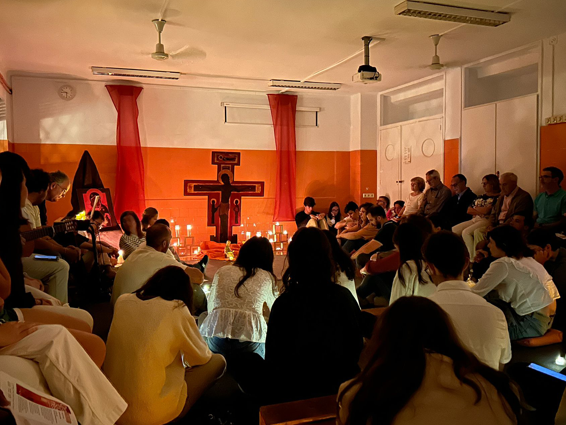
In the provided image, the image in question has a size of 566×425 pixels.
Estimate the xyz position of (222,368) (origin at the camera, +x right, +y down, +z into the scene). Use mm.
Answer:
(-342, 873, 2553)

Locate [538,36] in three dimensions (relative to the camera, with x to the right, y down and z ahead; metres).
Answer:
(3.14, -2.17, 5.74)

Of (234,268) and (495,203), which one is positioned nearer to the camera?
(234,268)

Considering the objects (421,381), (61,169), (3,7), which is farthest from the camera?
(61,169)

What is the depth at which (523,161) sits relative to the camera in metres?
6.25

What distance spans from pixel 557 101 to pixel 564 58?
0.51 m

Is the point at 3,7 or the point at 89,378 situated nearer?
the point at 89,378

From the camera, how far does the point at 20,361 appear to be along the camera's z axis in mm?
1612

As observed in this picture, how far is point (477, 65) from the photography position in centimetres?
689

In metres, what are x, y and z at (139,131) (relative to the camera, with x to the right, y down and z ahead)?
(-2.53, -1.43, 7.98)

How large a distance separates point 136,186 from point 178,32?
336 cm

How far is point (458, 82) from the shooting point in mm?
7143

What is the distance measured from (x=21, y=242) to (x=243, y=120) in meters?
6.48

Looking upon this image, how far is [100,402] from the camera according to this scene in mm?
1746

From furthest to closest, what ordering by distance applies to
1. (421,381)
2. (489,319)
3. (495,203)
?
(495,203) → (489,319) → (421,381)

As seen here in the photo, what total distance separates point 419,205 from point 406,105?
2736mm

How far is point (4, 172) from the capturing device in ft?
8.53

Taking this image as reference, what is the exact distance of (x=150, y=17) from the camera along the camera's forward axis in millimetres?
4760

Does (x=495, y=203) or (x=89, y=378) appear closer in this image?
(x=89, y=378)

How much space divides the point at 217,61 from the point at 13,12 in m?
2.67

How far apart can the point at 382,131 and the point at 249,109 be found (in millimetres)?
2648

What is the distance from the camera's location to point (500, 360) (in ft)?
7.32

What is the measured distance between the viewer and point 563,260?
368 cm
